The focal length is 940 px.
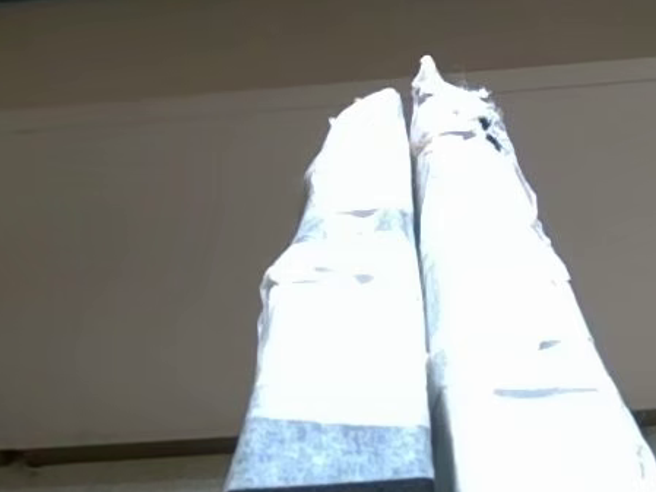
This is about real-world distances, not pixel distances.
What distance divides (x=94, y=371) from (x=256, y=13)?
0.289 metres

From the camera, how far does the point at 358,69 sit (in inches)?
17.23

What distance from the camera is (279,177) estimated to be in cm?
48.1

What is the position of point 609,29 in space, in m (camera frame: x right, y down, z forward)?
(0.133, -0.103, 0.438)

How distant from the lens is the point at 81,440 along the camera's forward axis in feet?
2.401

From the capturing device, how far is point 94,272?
0.547 m

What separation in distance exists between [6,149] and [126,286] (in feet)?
0.414

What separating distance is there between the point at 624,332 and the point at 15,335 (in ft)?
1.270

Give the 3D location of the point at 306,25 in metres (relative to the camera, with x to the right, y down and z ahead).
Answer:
(-0.011, -0.111, 0.465)

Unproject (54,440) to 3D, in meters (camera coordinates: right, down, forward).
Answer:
(-0.209, 0.147, 0.733)

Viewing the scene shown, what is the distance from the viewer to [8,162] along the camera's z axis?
1.542 feet

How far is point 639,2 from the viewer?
449 mm

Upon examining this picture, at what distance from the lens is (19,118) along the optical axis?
0.447 metres

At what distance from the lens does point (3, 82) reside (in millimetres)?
459

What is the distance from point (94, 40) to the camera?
1.559ft

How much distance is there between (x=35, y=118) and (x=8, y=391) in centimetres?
28.3
